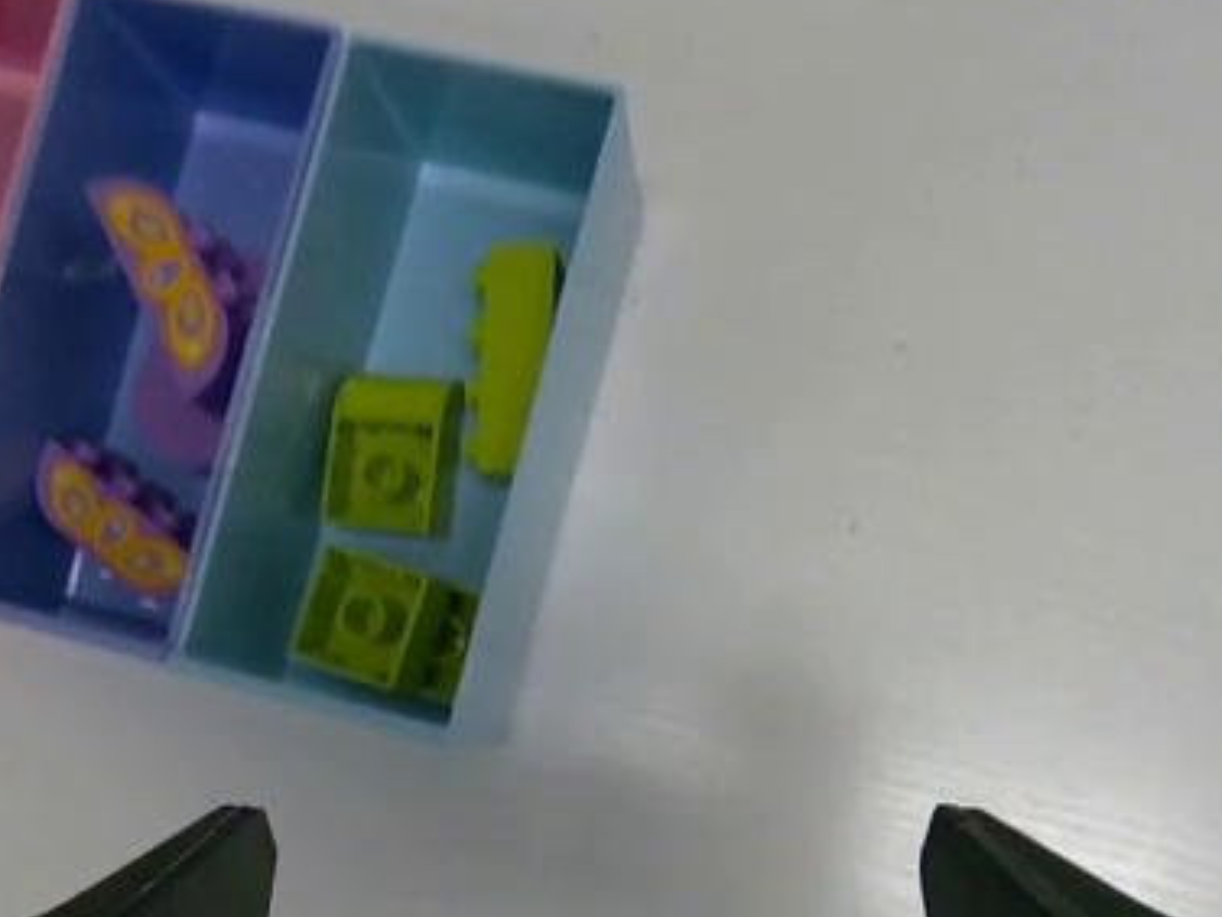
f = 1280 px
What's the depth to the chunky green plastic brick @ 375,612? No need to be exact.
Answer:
Roughly 14 inches.
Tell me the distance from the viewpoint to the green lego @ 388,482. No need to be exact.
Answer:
Roughly 14 inches.
